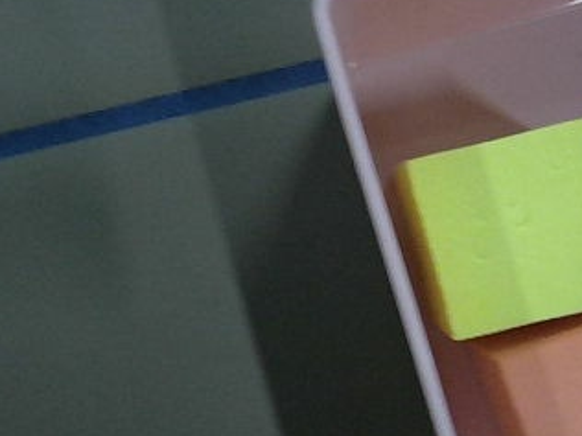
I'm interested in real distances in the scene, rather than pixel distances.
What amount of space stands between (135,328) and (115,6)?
0.432ft

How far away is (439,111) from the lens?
0.345 meters

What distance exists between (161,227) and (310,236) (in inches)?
2.39

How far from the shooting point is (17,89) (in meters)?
0.349

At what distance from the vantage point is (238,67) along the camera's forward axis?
0.348m

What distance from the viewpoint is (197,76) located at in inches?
13.71

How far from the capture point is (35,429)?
13.61 inches

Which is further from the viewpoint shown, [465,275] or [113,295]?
[113,295]

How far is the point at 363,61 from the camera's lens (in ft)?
1.133

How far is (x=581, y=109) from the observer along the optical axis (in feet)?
1.128

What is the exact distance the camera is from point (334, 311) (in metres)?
0.345

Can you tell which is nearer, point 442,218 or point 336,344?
point 442,218

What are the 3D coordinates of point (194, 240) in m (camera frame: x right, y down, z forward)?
(-0.039, 0.009, 0.347)

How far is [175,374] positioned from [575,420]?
0.502 ft

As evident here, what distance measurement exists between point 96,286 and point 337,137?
11.5 cm

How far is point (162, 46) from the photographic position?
1.144 feet

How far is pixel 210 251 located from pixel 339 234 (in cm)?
5.3

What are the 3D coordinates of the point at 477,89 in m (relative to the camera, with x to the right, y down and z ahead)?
(0.075, -0.052, 0.345)

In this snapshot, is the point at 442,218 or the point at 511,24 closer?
the point at 442,218

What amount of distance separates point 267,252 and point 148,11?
4.33 inches

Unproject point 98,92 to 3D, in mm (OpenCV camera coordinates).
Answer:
(-79, -51, 349)
